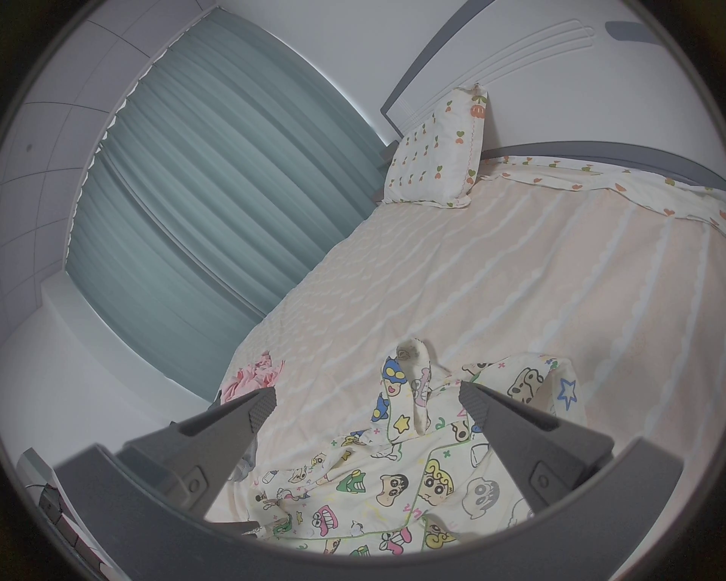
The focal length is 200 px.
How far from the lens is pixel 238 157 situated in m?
1.09

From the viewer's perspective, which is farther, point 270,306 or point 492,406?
point 270,306

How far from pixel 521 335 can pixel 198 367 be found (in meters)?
2.63

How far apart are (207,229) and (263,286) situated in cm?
64.6

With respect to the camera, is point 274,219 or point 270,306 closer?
point 274,219

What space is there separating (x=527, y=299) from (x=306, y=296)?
0.86m

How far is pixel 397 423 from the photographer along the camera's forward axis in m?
0.21

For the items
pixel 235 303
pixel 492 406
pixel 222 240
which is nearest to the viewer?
pixel 492 406

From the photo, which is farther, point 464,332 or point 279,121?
point 279,121

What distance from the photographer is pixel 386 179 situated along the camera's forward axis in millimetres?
957

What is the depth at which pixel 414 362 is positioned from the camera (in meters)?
0.26

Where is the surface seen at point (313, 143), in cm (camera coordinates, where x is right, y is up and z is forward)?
(-35.6, 106.4, 118.2)

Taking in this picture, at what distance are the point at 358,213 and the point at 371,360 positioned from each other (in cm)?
134.3

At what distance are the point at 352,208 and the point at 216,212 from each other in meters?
1.06

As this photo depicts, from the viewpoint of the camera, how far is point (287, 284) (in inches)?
61.45

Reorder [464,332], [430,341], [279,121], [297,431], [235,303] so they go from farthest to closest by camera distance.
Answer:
1. [235,303]
2. [279,121]
3. [297,431]
4. [430,341]
5. [464,332]

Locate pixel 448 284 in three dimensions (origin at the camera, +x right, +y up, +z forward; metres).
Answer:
(0.155, 0.012, 0.336)

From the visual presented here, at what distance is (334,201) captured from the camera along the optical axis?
138.7cm

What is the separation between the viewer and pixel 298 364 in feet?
1.72

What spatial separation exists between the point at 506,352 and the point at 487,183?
496mm

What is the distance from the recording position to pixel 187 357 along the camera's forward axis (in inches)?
63.42

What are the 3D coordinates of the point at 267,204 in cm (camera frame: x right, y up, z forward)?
(-69.6, 63.4, 128.0)

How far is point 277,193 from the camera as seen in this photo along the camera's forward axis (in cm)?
126.6
